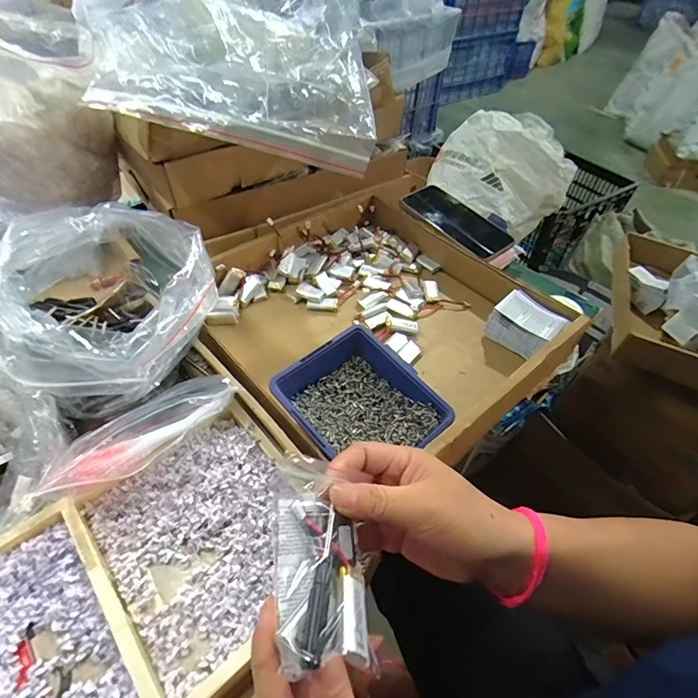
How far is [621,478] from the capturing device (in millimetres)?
848

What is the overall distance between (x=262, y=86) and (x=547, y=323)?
0.42 meters

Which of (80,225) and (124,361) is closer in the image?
(124,361)

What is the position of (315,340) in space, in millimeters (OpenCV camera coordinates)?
(-41, -11, 506)

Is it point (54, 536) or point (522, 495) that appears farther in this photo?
point (522, 495)

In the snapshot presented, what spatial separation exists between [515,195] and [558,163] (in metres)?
0.14

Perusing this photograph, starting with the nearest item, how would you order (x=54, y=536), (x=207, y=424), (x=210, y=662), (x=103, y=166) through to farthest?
(x=210, y=662) → (x=54, y=536) → (x=207, y=424) → (x=103, y=166)

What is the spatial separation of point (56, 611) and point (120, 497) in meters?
0.09

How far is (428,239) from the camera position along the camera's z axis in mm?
604

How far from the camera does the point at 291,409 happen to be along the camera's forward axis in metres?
0.38

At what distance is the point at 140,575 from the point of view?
1.075 ft

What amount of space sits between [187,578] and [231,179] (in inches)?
17.82

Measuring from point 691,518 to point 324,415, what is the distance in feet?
2.71

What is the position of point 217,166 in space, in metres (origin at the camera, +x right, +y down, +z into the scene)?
(-0.162, -0.225, 0.516)

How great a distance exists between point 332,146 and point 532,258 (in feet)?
4.53

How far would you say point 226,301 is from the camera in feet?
1.77

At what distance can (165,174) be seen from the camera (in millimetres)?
488

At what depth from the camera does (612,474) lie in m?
0.86

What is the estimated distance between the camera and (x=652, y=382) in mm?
700

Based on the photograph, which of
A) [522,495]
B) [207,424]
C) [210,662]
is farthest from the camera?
[522,495]

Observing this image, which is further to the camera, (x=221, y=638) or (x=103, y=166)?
(x=103, y=166)

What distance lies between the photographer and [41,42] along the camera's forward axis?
0.55 m

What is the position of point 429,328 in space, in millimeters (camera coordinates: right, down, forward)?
(102, -26, 533)
